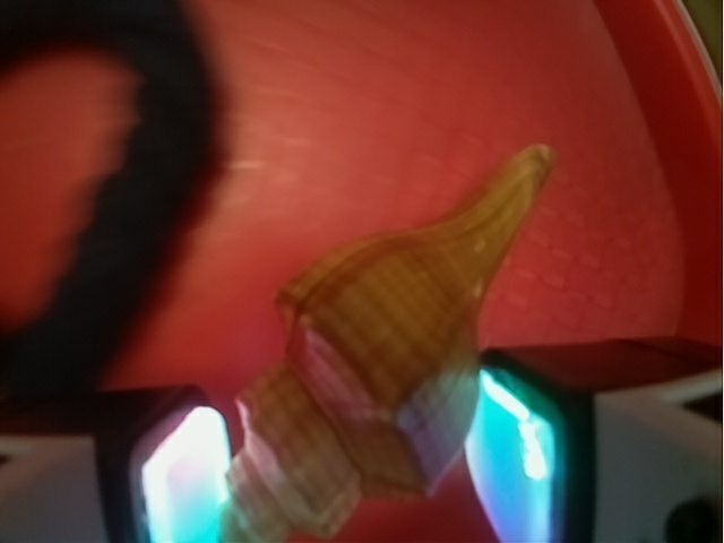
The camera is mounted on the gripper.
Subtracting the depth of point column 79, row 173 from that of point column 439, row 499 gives 20 mm.
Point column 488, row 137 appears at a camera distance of 85 mm.
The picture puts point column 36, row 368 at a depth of 71 mm.
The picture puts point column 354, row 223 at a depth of 81 mm.
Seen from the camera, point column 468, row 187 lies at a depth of 85 mm.
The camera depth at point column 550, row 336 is 92 mm.
